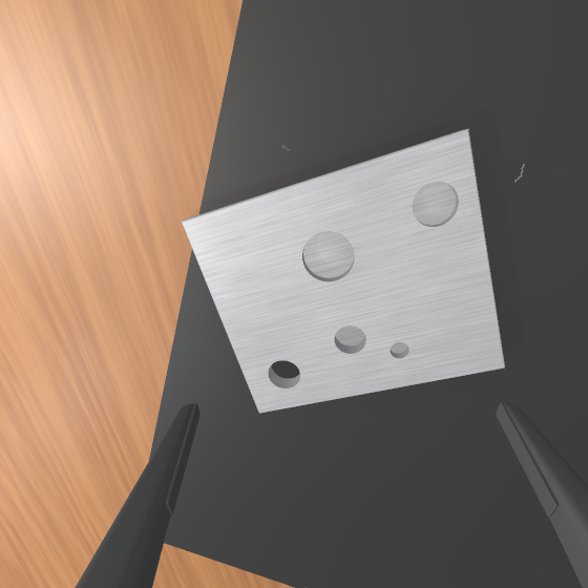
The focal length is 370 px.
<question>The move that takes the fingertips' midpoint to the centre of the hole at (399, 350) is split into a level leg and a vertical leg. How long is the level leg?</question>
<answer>0.036 meters</answer>
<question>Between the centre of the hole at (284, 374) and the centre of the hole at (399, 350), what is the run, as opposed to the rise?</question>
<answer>0.057 meters</answer>
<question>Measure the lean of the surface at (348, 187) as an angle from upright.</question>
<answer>90 deg</answer>
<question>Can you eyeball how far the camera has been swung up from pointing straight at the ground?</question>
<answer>22 deg</answer>
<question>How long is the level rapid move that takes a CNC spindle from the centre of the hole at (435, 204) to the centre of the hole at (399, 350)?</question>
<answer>0.066 meters</answer>
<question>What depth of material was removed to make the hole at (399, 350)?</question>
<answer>0.005 meters</answer>
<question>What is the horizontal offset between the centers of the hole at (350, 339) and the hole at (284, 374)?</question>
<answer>0.038 meters</answer>
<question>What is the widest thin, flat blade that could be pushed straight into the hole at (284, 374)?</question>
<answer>0.016 meters</answer>
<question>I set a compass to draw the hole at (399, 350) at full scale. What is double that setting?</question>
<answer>0.009 meters</answer>
